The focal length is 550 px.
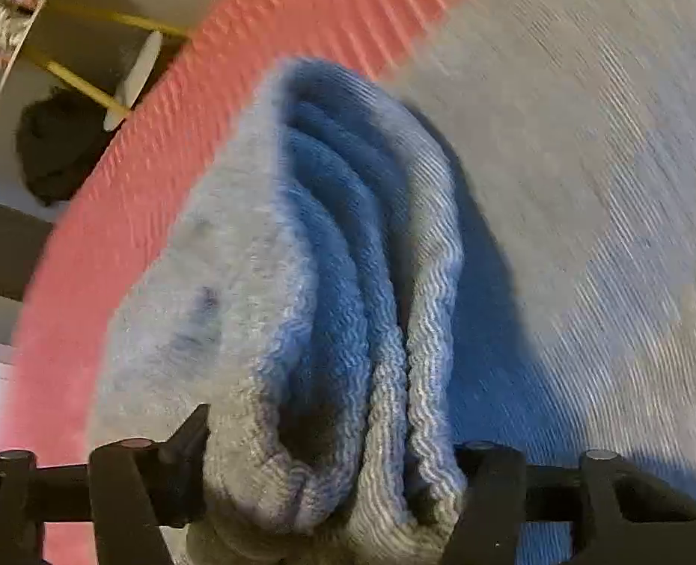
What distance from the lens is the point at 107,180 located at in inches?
26.56

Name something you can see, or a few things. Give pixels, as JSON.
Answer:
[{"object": "grey pants", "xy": [673, 156]}]

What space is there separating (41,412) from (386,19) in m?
0.616

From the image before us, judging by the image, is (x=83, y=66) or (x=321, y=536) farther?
(x=83, y=66)

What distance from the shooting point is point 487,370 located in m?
0.150

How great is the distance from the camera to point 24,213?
2.654 m

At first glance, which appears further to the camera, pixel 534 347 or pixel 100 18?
pixel 100 18

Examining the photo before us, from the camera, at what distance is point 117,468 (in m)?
0.084

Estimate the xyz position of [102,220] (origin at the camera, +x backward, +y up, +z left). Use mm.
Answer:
(-627, 76, 293)

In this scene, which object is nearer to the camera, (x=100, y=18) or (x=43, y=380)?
(x=43, y=380)

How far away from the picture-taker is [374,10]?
31.1 cm

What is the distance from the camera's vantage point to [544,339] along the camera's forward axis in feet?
0.464

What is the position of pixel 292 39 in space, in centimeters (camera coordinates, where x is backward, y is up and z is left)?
(-38.5, 18.0, 3.8)

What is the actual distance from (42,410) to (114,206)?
277mm

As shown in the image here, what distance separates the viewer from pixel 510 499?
79 millimetres

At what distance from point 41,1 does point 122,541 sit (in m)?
1.812

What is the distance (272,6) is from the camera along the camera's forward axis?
436 mm

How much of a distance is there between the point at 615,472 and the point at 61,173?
6.951 ft
